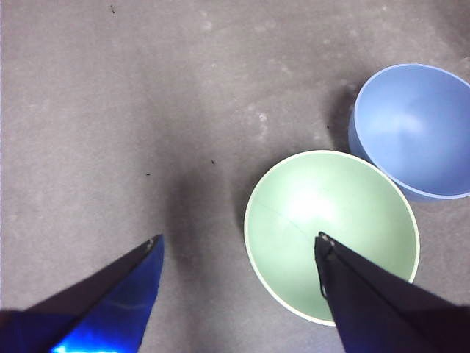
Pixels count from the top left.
(1) Is a blue bowl in the frame? Yes or no?
Solution: Yes
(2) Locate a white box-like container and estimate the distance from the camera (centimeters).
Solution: I don't see any white box-like container in this image.
